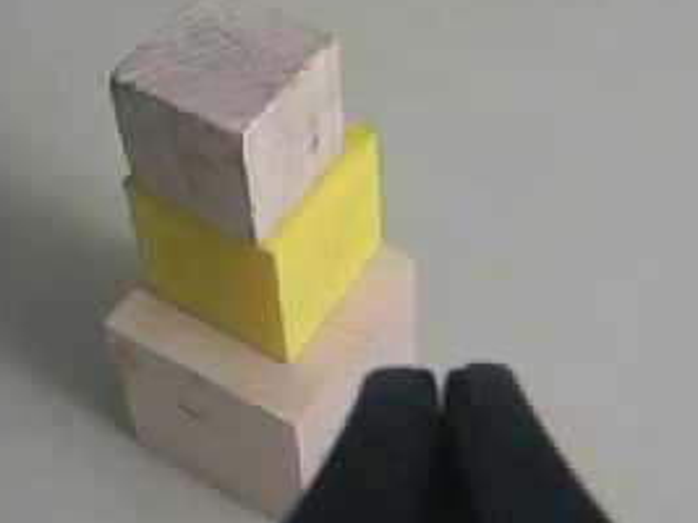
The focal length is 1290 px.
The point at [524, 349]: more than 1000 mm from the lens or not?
No.
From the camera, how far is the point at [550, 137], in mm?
Estimated at 620 mm.
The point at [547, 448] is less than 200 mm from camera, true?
Yes.
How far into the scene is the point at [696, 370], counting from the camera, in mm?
531 mm, roughly.
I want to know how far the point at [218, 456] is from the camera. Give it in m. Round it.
Roughly 0.49 m.
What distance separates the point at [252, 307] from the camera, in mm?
Approximately 430 mm.
